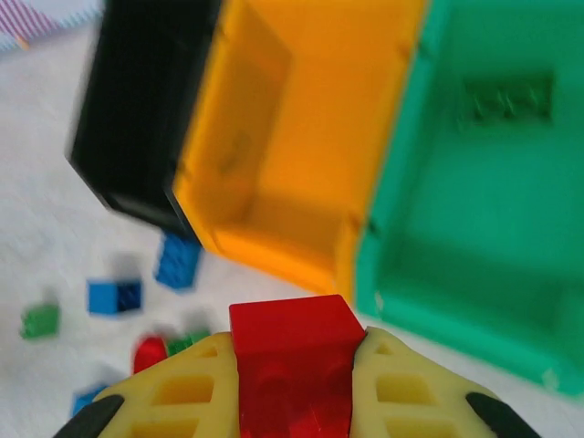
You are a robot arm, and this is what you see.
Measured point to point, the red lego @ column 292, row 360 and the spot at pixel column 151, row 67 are 29.7 cm apart.
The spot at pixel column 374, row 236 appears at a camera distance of 17.5 cm.
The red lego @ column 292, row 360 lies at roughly 7.6 cm from the camera.
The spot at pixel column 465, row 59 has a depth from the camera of 21.3 cm.
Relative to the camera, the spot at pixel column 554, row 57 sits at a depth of 20.5 cm.
